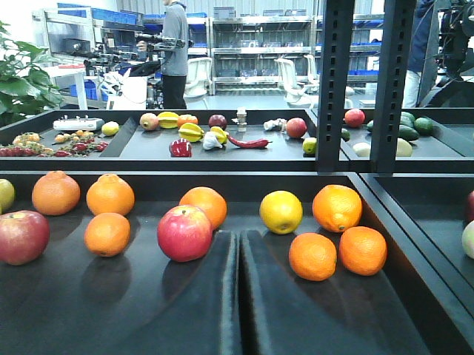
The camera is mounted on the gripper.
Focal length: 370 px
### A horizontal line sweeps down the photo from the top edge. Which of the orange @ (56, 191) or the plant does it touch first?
The plant.

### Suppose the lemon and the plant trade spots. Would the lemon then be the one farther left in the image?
Yes.

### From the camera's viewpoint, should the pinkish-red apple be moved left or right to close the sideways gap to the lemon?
Right.

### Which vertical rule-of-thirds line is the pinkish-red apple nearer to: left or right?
Left.

